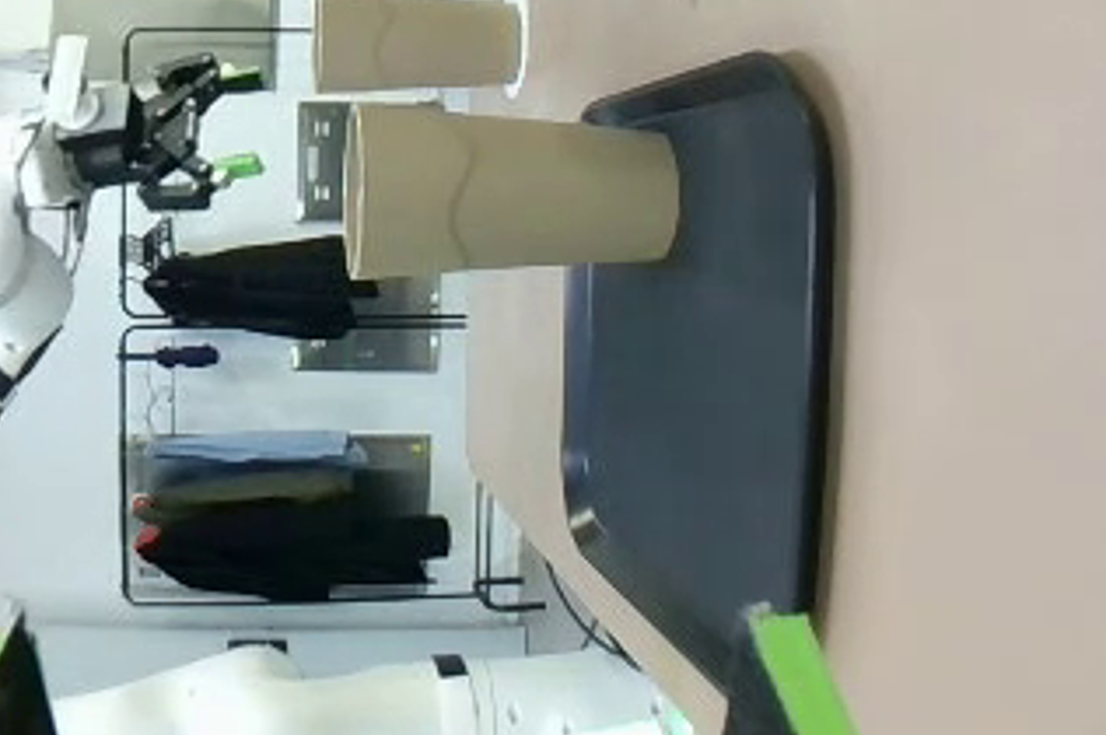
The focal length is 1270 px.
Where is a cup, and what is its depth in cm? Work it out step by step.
Position in the image: (446, 190)
Edge pixels: (511, 120), (511, 267)
Span in the image = 267 - 120 = 147 px
Actual span: about 7.0 cm
Distance = focal length * actual span / span in the image = 1270 * 7.0 / 147 = 60.5 cm
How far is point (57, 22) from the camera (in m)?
4.14
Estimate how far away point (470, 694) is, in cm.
99.4
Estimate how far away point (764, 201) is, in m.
0.49
